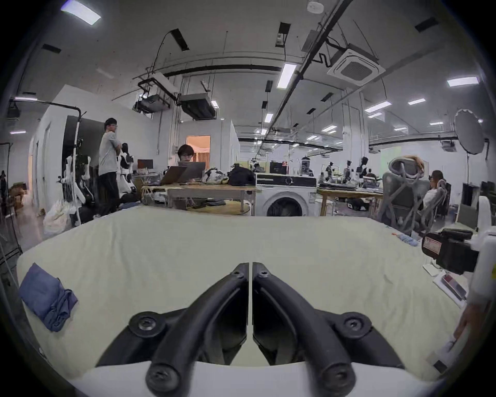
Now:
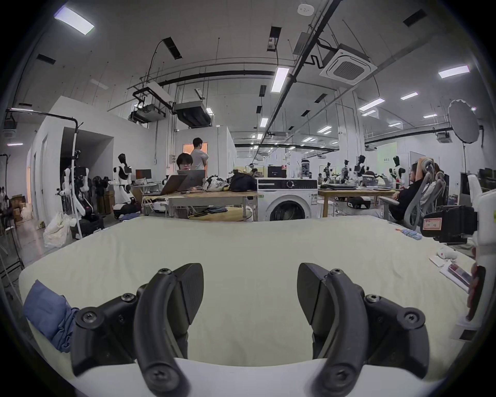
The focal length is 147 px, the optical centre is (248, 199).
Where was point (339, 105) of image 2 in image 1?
[345, 105]
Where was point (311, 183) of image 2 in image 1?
[310, 181]
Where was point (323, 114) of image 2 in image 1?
[329, 113]
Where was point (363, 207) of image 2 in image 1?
[362, 209]
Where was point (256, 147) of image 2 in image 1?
[260, 142]
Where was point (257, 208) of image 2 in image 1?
[255, 203]
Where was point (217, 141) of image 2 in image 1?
[220, 135]
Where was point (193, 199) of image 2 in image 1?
[192, 191]
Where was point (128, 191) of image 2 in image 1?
[129, 181]
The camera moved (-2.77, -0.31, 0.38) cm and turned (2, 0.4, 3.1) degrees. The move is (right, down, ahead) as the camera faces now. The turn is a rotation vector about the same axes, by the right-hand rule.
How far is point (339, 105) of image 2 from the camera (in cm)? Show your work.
In image 1: (345, 105)
Lens distortion: too large to triangulate
Estimated depth ≈ 512.0 cm
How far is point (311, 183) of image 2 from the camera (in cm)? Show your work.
In image 1: (310, 181)
Lens distortion: small
Corrected for the turn = (310, 181) rotated by (-2, -0.4, -3.1) degrees = (308, 183)
Shift in x = 308 − 311 = -3 px, too small to triangulate
Estimated depth ≈ 129.2 cm
